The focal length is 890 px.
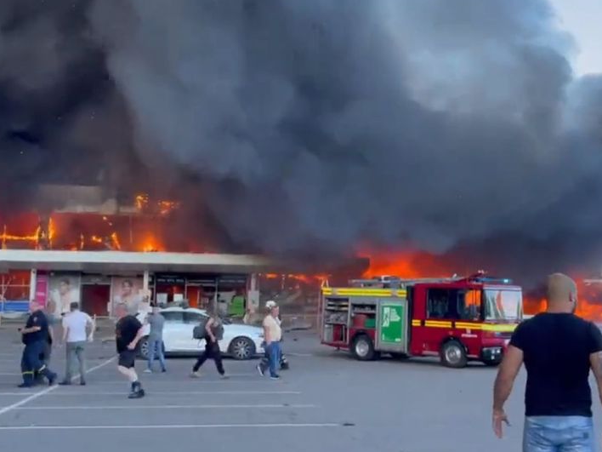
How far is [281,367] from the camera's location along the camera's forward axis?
54.5ft

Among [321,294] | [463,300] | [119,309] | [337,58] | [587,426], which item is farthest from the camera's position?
[337,58]

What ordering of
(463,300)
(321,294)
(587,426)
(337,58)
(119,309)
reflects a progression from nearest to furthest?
1. (587,426)
2. (119,309)
3. (463,300)
4. (321,294)
5. (337,58)

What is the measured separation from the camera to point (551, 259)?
36071mm

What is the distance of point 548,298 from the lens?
4.50 metres

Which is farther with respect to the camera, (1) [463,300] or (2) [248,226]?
(2) [248,226]

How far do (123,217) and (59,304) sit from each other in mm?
6189

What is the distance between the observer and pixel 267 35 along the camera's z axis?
107 ft

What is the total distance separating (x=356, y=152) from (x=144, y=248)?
34.0 ft

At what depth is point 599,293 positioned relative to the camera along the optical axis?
117 feet

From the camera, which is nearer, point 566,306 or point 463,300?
point 566,306

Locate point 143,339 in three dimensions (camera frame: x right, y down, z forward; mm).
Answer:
(-3201, 2295, 18007)

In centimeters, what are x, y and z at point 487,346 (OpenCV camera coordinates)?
(368, 238, 1756)

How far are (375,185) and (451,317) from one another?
15672 mm

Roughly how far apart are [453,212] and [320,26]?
8507 mm

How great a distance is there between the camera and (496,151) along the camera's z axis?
33.9 metres

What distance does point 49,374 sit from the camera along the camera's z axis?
1306 centimetres

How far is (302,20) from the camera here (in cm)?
3208

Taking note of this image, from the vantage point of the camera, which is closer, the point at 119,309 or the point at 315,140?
the point at 119,309

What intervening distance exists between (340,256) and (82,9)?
1364 cm

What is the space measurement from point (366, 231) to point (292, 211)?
310 cm

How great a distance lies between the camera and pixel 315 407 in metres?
10.9

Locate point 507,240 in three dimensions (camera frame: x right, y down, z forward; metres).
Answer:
(8.28, 0.58, 35.77)
